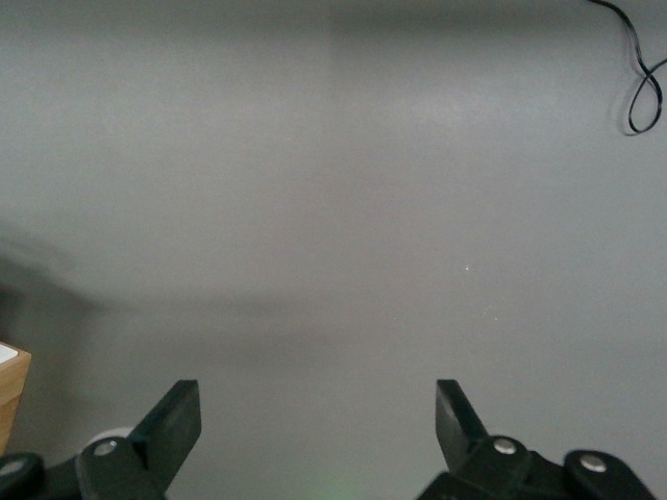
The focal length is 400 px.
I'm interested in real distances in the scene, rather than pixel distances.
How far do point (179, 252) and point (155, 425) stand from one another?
0.521 metres

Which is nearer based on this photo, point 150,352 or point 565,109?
point 565,109

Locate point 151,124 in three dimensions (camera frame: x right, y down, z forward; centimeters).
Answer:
(-26.4, -18.2, 57.2)

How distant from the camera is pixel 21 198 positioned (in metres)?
0.610

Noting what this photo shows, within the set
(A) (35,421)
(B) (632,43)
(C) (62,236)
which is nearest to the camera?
(B) (632,43)

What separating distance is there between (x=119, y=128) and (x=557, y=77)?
604 millimetres

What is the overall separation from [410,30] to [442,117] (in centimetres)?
11.9

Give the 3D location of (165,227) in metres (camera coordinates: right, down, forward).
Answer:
(-0.255, -0.036, 0.599)

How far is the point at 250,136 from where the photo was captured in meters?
0.564

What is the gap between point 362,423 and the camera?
2.075ft

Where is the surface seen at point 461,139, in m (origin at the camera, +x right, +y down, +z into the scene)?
(0.168, -0.152, 0.541)

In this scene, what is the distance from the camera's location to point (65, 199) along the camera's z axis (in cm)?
60.4

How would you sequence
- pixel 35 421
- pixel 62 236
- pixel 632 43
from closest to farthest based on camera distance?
pixel 632 43 → pixel 62 236 → pixel 35 421

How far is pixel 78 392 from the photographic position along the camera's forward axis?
2.175ft

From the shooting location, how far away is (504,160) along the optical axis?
1.778 feet

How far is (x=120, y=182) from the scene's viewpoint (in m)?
0.592

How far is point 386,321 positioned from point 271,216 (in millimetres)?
228

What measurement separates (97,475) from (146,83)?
23.19 inches

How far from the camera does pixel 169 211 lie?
594 millimetres

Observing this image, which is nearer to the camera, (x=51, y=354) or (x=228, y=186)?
(x=228, y=186)

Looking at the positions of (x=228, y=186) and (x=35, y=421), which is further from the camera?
(x=35, y=421)

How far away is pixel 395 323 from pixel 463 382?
0.456 feet

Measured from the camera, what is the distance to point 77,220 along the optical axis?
0.608 m
